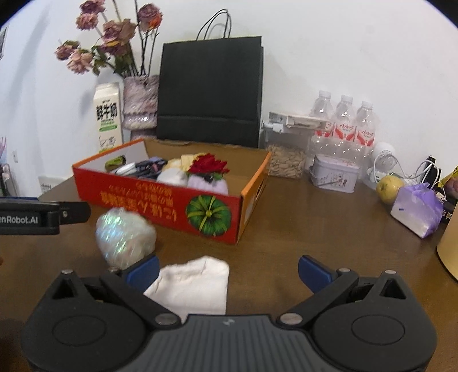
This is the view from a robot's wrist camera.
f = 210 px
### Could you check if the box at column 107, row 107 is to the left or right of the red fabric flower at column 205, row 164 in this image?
Left.

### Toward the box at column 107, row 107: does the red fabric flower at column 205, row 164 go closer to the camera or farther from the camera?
Farther.

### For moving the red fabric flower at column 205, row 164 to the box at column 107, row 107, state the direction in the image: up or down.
Up.

